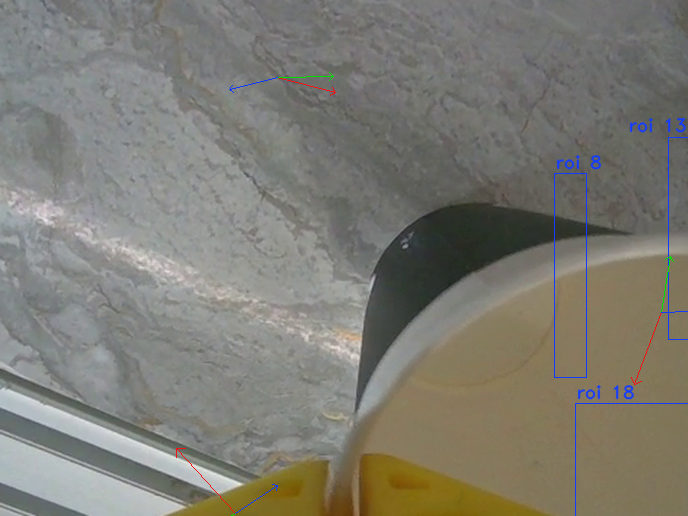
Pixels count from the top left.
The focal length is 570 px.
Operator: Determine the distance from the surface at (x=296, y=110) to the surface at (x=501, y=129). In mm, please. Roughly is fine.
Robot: 63
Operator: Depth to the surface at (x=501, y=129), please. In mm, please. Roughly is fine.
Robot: 174
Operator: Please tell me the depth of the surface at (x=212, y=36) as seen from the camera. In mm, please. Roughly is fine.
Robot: 164
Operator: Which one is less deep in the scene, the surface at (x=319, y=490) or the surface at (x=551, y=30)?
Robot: surface at (x=319, y=490)
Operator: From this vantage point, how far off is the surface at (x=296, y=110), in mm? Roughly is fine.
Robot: 170
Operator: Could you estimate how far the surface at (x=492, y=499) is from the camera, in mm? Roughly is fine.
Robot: 73
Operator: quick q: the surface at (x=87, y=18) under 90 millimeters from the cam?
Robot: nope
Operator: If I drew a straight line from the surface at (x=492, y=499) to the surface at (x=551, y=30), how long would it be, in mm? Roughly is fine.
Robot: 143
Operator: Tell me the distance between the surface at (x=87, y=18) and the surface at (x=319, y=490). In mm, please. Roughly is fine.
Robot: 149
